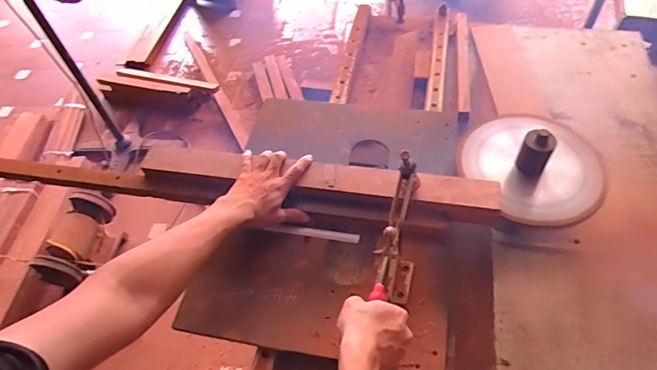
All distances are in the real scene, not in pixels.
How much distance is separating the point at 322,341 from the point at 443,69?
0.66 metres

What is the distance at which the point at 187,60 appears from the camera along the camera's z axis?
2265mm

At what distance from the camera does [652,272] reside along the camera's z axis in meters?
0.67

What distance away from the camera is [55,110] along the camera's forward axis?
77.55 inches

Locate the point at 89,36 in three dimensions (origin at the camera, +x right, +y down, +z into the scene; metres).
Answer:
(-1.365, -0.847, 2.470)

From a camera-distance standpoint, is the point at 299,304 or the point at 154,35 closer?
the point at 299,304

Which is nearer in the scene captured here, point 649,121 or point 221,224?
point 221,224

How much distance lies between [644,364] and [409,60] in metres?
0.72

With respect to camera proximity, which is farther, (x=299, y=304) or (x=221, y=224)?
(x=299, y=304)

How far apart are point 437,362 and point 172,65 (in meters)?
2.08

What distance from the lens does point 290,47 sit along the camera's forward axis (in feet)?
7.56

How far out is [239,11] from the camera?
8.293ft

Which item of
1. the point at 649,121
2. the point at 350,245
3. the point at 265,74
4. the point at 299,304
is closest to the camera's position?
the point at 299,304

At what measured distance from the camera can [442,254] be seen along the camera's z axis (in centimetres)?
69.1

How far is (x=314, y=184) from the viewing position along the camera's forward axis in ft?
2.35

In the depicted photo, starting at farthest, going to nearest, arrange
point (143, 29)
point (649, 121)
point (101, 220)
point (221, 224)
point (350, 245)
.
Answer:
point (143, 29), point (101, 220), point (649, 121), point (350, 245), point (221, 224)

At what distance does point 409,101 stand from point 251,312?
0.55m

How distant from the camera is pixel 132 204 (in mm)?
1580

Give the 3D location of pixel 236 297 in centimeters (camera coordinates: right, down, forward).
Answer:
(-14.1, 17.1, 66.3)

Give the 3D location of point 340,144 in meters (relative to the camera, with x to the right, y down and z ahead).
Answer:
(0.022, -0.078, 0.829)

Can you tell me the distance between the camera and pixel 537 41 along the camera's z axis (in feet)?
3.48

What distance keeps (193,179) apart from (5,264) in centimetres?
116.3

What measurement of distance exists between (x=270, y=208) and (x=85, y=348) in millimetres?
344
